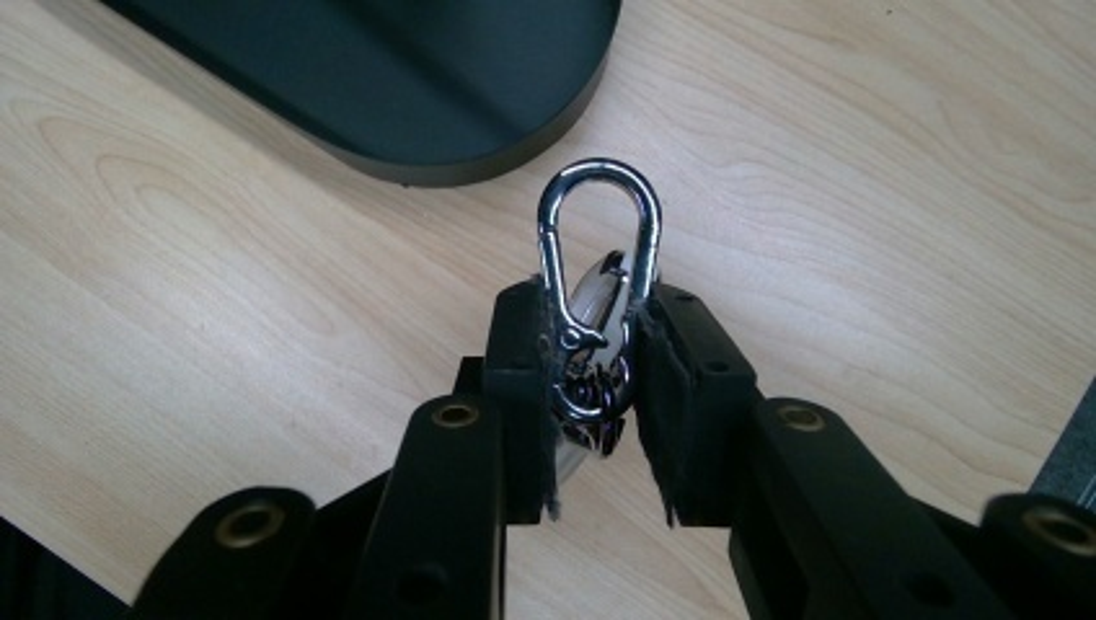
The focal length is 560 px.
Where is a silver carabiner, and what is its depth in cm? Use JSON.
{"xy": [590, 391], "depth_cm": 10.5}
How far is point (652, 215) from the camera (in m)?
0.10
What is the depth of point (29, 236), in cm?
23.3
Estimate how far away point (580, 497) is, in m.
0.23
